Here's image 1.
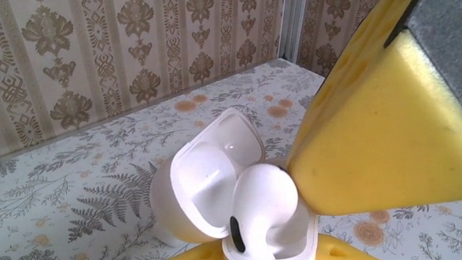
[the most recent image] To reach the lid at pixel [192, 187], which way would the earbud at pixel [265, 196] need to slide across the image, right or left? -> left
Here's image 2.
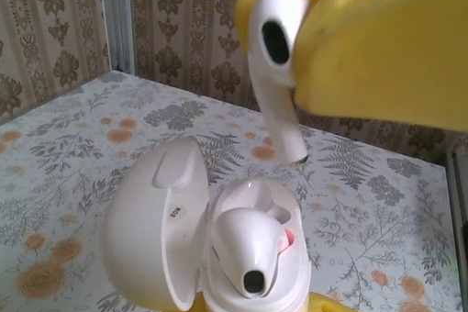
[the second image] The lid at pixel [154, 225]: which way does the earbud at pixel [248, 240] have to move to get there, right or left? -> left
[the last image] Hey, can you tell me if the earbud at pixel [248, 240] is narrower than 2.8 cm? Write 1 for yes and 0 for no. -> 1
